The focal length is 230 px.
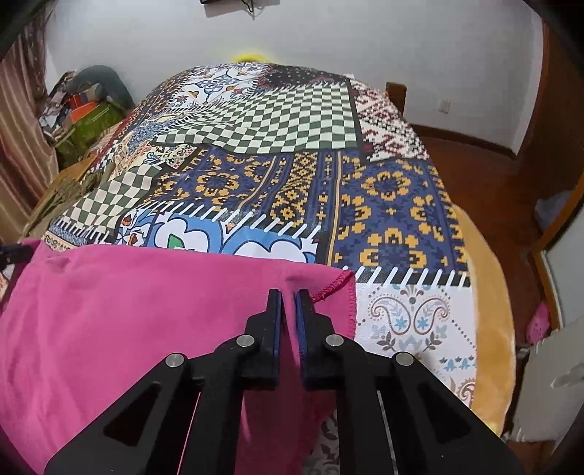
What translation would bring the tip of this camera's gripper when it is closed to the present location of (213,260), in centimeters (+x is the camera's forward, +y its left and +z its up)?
(0.6, 4.6, 2.5)

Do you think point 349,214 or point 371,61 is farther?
point 371,61

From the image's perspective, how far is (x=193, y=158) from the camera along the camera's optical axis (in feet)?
0.779

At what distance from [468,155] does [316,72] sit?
142.9 cm

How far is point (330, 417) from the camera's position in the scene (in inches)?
3.36

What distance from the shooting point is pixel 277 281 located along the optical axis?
12.2 cm

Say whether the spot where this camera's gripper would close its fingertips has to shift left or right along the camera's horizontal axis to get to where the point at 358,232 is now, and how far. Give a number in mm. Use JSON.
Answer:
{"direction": "right", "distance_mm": 48}

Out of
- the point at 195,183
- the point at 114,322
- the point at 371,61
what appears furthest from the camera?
the point at 371,61

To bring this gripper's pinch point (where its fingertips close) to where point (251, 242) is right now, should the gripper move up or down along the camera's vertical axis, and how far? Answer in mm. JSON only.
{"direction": "up", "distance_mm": 36}

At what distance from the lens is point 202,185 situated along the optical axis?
198 mm

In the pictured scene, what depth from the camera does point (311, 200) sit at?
0.174 meters

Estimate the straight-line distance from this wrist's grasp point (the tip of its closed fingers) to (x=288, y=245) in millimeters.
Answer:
42

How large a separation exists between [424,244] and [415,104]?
1491mm

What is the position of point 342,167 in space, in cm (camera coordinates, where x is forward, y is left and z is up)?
(20.1, -5.4, 7.1)

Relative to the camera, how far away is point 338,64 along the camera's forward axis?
37.75 inches

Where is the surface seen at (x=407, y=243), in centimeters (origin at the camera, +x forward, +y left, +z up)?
(12.9, -7.8, -0.1)

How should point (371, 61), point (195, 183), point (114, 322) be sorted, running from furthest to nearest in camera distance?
point (371, 61)
point (195, 183)
point (114, 322)

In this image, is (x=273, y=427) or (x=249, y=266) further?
(x=249, y=266)

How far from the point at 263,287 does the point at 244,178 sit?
12.7 centimetres

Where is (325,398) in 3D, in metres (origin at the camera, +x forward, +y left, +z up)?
(0.086, -0.019, -0.073)

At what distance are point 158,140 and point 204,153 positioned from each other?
0.082m

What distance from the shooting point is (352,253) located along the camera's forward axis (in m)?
0.137

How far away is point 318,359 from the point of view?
0.226ft

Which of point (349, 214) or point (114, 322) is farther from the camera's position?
point (349, 214)

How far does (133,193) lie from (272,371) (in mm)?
228

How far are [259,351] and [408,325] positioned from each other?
0.082 m

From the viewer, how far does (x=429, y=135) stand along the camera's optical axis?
47.82 inches
